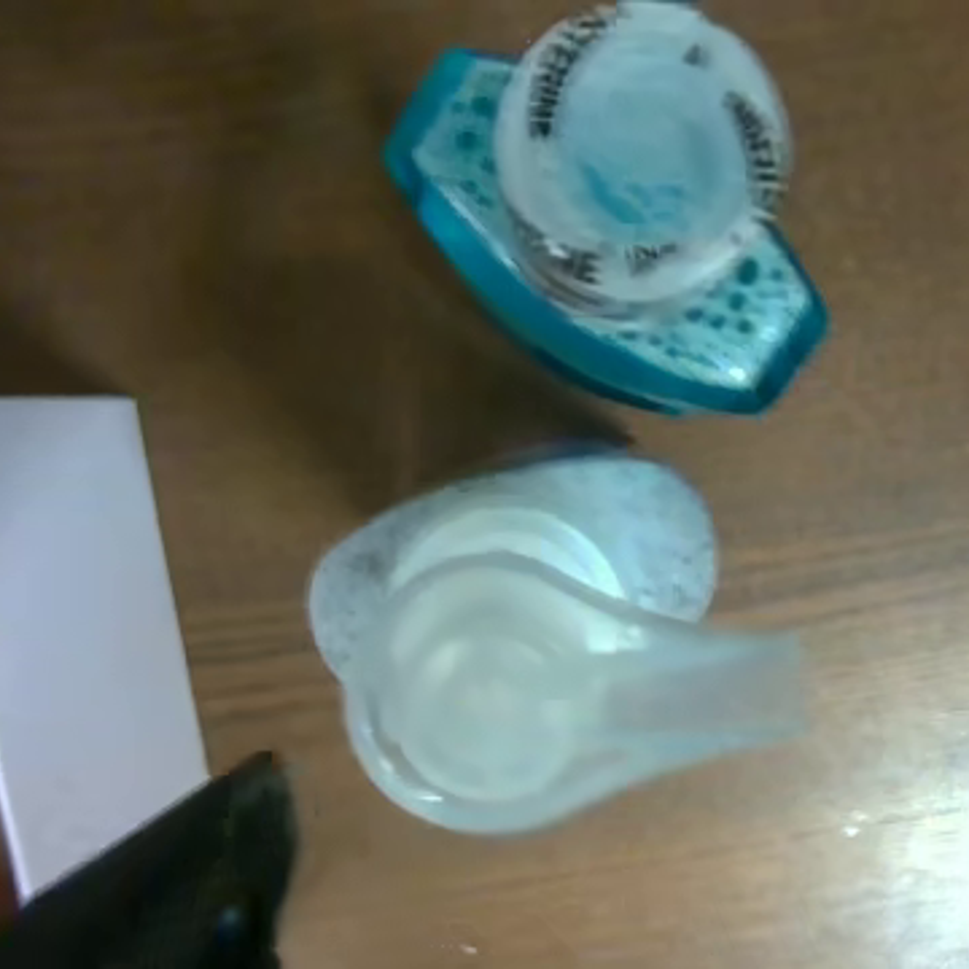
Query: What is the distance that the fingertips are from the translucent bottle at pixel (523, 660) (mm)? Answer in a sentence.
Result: Right now, the translucent bottle at pixel (523, 660) is 22 mm from the gripper tips.
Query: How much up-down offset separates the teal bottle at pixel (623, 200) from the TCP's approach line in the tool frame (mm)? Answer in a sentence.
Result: Seen from the wrist camera, the teal bottle at pixel (623, 200) sits off the gripper axis vertically, at 60 mm up.
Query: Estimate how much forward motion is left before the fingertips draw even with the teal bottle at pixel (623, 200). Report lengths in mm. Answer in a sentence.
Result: Along the tool axis, the teal bottle at pixel (623, 200) sits beyond the tool tip by 24 mm.
